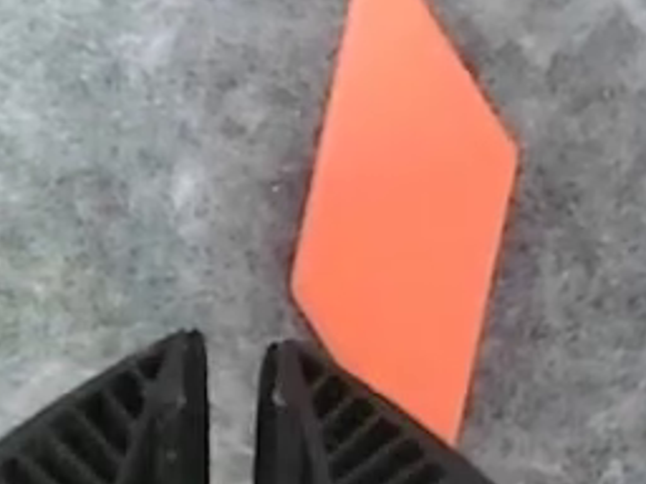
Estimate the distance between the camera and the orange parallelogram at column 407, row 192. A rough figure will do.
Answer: 6 inches
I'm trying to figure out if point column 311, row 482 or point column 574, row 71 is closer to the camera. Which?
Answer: point column 311, row 482
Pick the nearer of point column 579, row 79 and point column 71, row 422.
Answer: point column 71, row 422
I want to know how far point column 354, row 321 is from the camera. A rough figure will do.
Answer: 6 inches
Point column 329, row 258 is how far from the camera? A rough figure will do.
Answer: 6 inches
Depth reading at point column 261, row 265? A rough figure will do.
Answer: 6 inches
